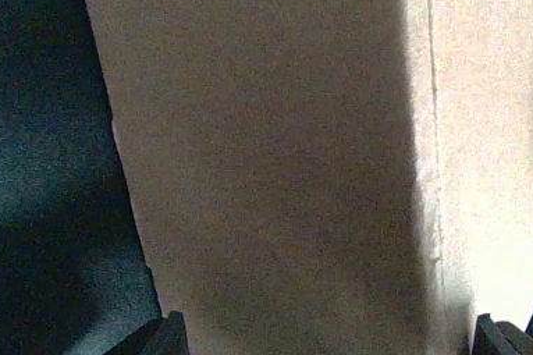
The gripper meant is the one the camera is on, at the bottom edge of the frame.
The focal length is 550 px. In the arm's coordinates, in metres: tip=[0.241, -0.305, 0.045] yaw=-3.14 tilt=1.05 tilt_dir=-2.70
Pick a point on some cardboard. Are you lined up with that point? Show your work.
Cardboard: pixel (334, 17)
Where the gripper would land if it went straight down: (329, 349)
Error right in the picture ≈ -0.021 m
Error up in the picture ≈ 0.052 m
Picture right, in the arm's axes = (cos(yaw), sin(yaw)) = (cos(-3.14), sin(-3.14)) = (-1.000, -0.002)
Picture up, in the arm's axes = (-sin(yaw), cos(yaw)) = (0.002, -1.000)
Move = error right × picture right + error up × picture up = -0.021 × (-1.000, -0.002) + 0.052 × (0.002, -1.000) = (0.021, -0.052) m
Goal = tip + move = (0.241, -0.305) + (0.021, -0.052) = (0.262, -0.357) m
Length of the move = √(0.021² + (-0.052)²) = 0.056 m
Lined up (within 0.02 m)? 0.056 ≥ 0.02, so no
